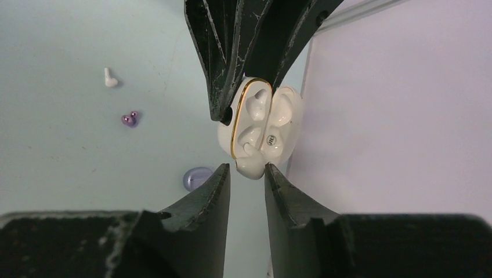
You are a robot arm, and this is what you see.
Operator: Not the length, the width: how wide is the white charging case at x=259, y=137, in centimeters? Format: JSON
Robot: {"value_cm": 4.4}
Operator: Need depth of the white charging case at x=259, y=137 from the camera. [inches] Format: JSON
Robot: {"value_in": 6.2}
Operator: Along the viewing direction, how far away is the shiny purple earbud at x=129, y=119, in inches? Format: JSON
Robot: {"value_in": 16.1}
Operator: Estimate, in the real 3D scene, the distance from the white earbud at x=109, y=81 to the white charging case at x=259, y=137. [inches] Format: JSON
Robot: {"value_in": 13.6}
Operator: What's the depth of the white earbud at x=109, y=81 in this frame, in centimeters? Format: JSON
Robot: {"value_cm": 39.7}
